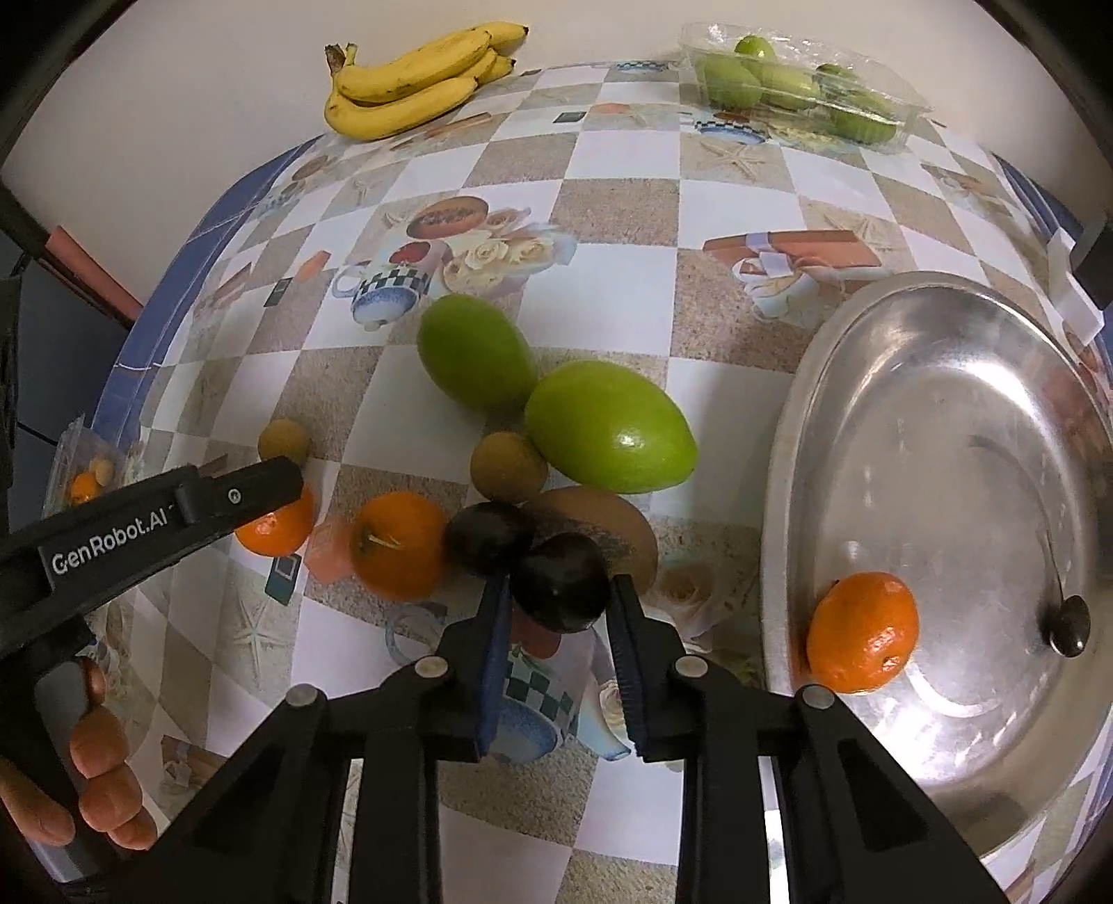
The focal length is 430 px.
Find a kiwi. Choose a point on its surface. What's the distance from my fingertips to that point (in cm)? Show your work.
Where the fingertips would meet: at (557, 595), depth ≈ 12.9 cm
Kiwi: at (508, 469), depth ≈ 13.0 cm
Ahead = object depth − fingertip depth = 13.0 − 12.9 = 0.1 cm
Right of the fingertips ≈ -1.5 cm
Down from the fingertips ≈ -3.9 cm
Distance = √(ahead² + right² + down²) = √(0.1² + (-1.5)² + (-3.9)²) = 4.2 cm
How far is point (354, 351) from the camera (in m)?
0.194
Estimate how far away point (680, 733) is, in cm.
6.3
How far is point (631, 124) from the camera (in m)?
0.212
